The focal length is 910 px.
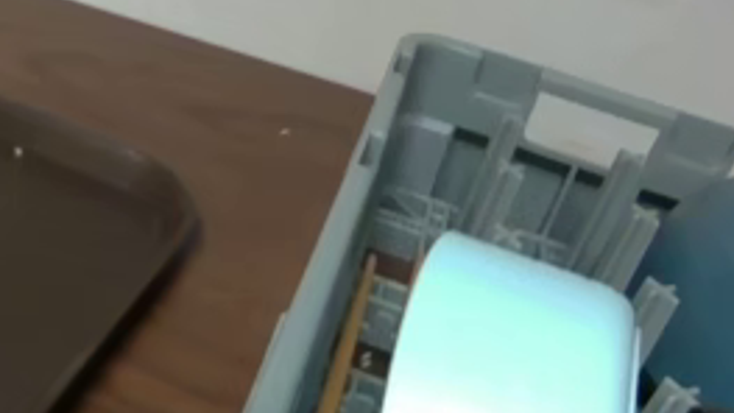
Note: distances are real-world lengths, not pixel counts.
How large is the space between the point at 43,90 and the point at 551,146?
280 millimetres

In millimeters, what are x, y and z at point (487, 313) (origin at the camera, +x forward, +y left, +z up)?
(205, -25, -23)

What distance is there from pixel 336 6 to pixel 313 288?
38.4 cm

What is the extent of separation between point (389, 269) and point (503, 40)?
225 mm

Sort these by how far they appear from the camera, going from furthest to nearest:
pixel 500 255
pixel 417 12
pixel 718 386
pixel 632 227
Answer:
pixel 417 12 > pixel 632 227 > pixel 718 386 > pixel 500 255

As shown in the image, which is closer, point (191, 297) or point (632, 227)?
point (191, 297)

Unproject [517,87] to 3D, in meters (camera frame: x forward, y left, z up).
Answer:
(0.465, -0.072, 0.059)

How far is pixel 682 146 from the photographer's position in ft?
1.52

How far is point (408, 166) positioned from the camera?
1.546ft

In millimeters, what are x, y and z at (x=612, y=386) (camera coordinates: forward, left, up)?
(200, -49, -37)

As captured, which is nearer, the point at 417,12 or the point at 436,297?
the point at 436,297

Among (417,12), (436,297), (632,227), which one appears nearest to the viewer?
(436,297)

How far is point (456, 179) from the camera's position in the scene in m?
0.48

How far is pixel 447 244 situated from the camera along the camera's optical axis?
0.737ft

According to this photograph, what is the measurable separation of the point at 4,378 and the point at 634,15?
1.455ft

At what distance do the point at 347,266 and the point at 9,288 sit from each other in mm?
152

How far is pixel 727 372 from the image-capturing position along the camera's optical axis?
329 millimetres

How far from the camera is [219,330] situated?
14.89 inches

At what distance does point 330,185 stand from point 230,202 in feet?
0.22

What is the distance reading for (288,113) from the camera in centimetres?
56.9

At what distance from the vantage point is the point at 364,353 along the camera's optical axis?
0.38m

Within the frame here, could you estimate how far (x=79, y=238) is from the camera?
0.39 m

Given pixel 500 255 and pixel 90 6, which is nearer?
pixel 500 255
